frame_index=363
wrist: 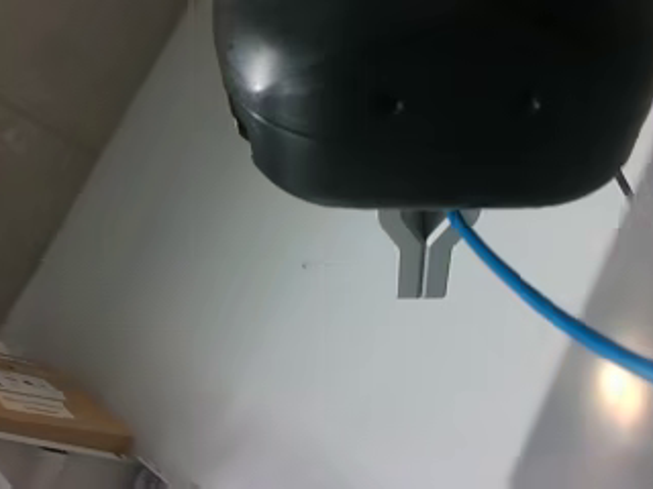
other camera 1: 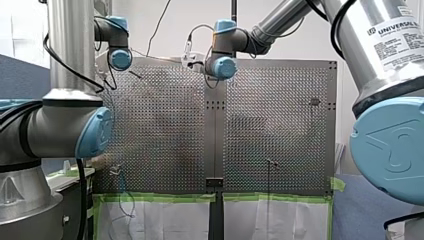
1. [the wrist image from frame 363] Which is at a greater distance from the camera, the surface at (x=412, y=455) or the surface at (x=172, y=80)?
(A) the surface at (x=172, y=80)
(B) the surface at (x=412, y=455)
(A)
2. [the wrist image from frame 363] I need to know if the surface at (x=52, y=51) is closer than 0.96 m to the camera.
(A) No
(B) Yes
(A)
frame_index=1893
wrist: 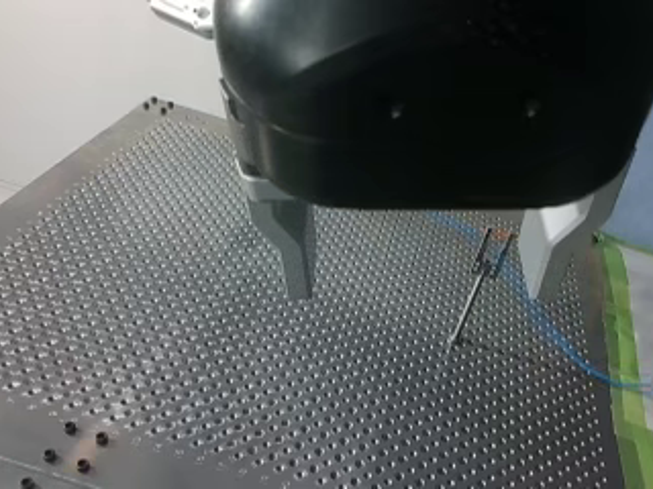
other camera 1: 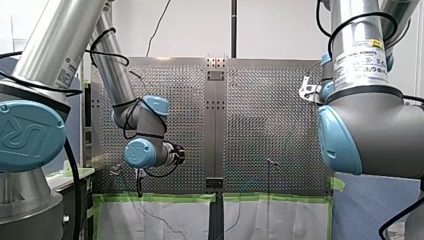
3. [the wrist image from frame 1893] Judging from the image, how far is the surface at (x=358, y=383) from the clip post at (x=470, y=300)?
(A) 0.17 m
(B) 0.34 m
(A)
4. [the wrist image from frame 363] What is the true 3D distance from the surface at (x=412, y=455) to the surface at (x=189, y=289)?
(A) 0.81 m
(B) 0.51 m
(A)
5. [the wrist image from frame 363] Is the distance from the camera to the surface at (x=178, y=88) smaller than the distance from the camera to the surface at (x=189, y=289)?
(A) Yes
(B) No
(B)
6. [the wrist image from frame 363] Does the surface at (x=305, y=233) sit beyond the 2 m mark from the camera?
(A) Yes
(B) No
(B)
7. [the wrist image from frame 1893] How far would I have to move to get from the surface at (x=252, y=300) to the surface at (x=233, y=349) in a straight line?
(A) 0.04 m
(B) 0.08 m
(B)
